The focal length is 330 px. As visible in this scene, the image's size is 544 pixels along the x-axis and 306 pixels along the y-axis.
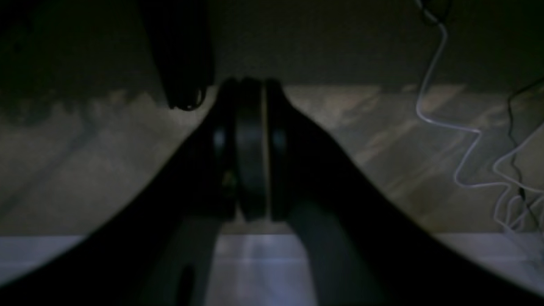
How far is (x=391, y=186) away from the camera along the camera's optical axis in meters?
1.001

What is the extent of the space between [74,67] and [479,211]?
1.234 m

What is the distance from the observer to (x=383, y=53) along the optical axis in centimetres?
70.6

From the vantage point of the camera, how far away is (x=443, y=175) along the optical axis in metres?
0.986

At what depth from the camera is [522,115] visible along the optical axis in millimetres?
857

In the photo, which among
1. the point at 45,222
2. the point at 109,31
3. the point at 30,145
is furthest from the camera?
the point at 45,222

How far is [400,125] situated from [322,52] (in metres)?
0.301

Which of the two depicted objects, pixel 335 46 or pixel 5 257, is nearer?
pixel 335 46

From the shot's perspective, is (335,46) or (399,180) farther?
(399,180)

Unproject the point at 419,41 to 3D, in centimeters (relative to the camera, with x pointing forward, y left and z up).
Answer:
(69.4, -30.8, 23.5)

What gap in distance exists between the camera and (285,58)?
697mm

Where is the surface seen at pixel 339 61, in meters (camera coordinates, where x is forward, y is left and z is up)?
(0.711, -0.144, 0.196)

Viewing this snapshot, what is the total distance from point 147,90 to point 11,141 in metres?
0.392

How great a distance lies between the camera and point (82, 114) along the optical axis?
77.5 centimetres

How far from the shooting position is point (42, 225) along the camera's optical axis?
1.036 metres

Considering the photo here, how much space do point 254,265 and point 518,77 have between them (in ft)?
2.857

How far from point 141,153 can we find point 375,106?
60.7cm

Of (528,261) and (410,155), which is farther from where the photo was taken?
(528,261)

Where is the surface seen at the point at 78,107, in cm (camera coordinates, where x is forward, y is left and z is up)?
(76.1, 45.1, 10.6)

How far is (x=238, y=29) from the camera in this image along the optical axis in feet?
2.122

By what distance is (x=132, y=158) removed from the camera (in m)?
0.879

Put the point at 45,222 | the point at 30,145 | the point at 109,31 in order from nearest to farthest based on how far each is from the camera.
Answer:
the point at 109,31
the point at 30,145
the point at 45,222

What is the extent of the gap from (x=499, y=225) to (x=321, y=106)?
0.851 m
